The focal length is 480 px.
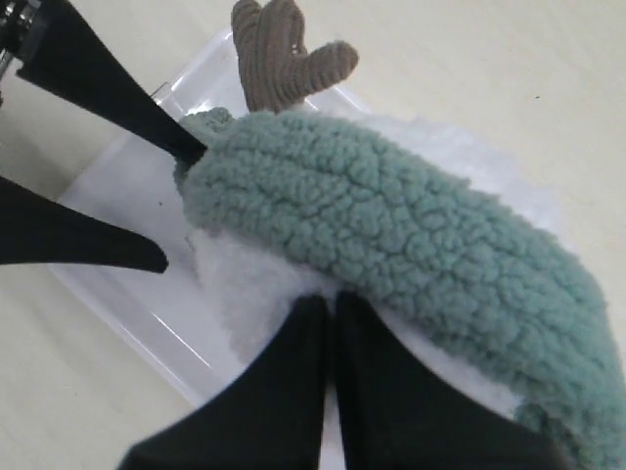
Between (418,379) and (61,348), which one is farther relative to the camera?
(61,348)

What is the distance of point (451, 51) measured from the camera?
0.306 metres

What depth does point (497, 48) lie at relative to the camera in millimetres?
307

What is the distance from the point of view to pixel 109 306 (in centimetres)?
28.7

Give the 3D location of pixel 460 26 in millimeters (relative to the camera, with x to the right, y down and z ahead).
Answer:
(94, -119, 308)

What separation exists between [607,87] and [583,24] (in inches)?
1.70

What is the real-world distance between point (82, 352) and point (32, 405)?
41 mm

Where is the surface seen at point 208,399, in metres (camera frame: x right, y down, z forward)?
(-0.060, 0.106, 0.282)

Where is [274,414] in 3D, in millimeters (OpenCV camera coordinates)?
(-5, 26, 64)

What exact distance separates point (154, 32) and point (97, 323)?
0.181 metres

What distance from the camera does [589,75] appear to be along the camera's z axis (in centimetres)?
30.6

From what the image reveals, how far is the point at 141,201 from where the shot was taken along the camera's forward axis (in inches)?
11.56

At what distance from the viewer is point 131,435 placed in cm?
28.1

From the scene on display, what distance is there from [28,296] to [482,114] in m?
0.296

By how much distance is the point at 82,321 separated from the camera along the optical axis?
0.940 feet

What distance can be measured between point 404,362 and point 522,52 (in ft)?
0.933

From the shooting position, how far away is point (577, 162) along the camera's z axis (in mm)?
300

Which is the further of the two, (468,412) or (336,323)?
(336,323)

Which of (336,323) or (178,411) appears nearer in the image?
(336,323)

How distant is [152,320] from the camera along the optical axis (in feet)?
0.939

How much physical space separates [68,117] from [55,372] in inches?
6.02

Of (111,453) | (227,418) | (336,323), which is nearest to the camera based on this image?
(227,418)

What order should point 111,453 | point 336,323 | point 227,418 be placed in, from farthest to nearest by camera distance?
point 111,453 → point 336,323 → point 227,418
